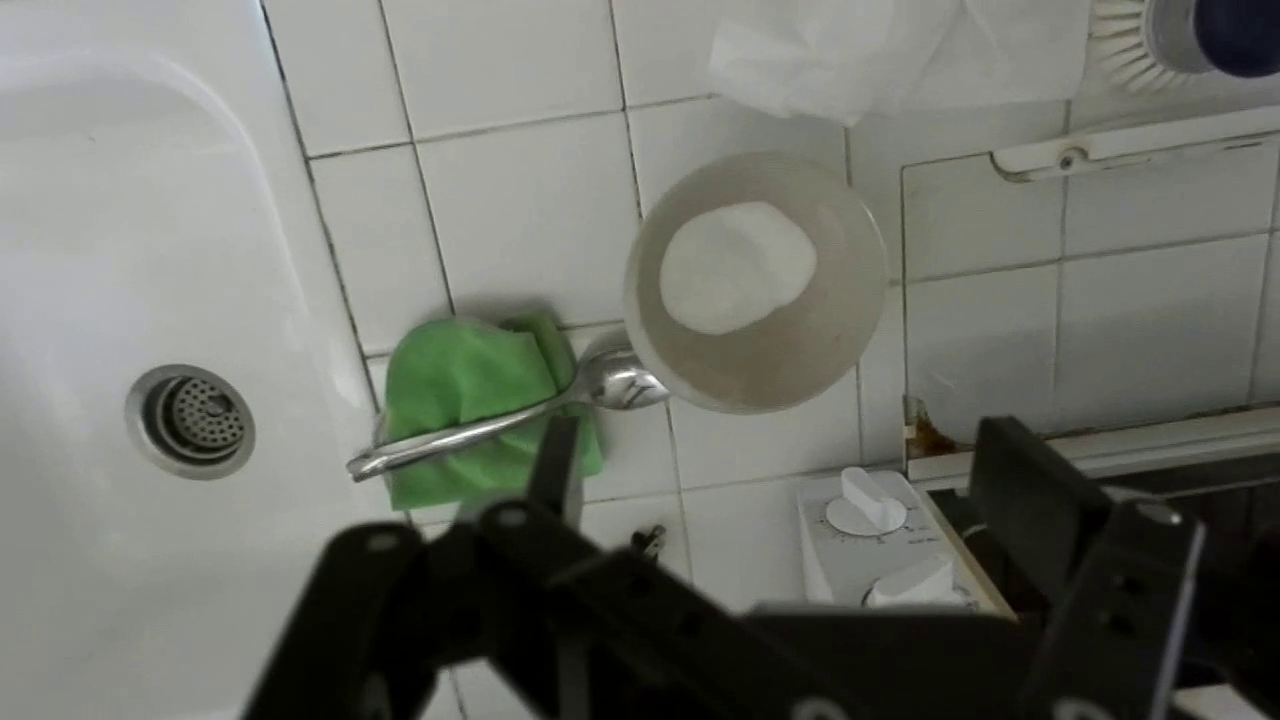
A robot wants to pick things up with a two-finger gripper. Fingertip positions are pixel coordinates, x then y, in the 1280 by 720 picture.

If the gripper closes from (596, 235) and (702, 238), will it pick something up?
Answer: Yes

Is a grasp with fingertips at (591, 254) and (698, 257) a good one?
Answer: Yes

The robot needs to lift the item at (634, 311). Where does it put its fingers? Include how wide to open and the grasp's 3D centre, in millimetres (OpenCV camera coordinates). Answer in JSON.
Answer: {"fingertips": [[582, 320], [696, 275]], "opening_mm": 63, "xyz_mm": [-2, -32, 377]}

